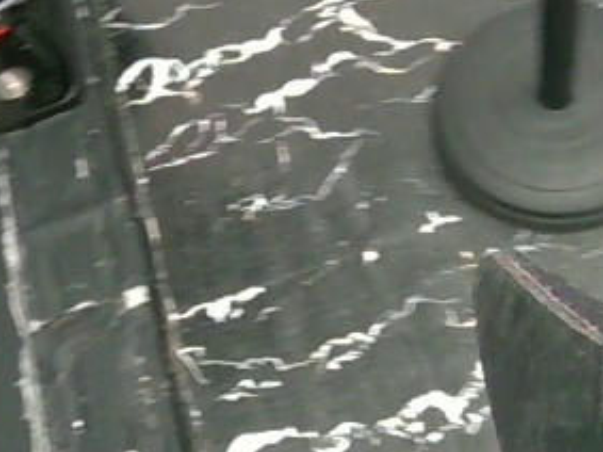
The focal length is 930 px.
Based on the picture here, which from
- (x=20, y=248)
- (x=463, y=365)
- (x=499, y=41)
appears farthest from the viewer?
(x=20, y=248)

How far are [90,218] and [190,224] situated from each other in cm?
5.4

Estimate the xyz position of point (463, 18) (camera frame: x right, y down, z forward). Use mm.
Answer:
(80, -104, 457)

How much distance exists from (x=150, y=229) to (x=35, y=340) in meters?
0.077

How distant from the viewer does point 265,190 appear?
0.448 metres

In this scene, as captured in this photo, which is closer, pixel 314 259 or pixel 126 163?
pixel 314 259

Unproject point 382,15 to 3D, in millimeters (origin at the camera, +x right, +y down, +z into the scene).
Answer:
(41, -107, 467)

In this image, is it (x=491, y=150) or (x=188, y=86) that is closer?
(x=491, y=150)

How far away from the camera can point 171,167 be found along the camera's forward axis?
1.519 feet

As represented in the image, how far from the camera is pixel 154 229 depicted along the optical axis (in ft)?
1.488

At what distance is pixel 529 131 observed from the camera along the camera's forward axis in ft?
1.338

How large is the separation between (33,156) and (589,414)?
0.424 meters

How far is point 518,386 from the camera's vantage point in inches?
5.05

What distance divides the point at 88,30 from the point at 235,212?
14.6 centimetres

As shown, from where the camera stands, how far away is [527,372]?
124 millimetres

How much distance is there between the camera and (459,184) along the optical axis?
1.379ft

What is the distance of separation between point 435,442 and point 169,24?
257 millimetres

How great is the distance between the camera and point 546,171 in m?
0.403

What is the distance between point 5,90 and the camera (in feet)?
1.624

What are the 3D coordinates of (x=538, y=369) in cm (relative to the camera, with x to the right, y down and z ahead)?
(3.0, 1.8, 11.9)

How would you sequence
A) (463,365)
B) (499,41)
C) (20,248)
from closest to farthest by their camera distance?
(463,365)
(499,41)
(20,248)

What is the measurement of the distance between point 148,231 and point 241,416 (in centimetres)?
10.3

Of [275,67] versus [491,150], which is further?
[275,67]
